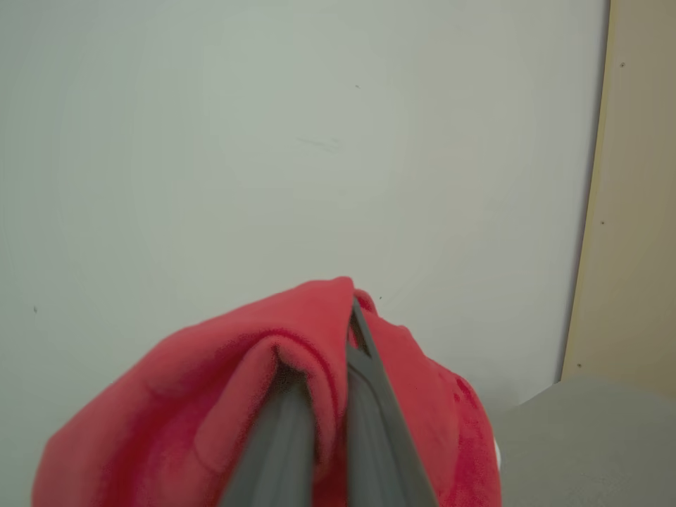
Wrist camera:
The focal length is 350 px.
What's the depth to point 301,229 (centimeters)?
51.0
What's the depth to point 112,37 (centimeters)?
38.9
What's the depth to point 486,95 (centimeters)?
66.7
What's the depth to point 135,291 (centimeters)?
44.1
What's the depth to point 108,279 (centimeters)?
43.4
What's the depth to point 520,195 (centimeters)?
76.0
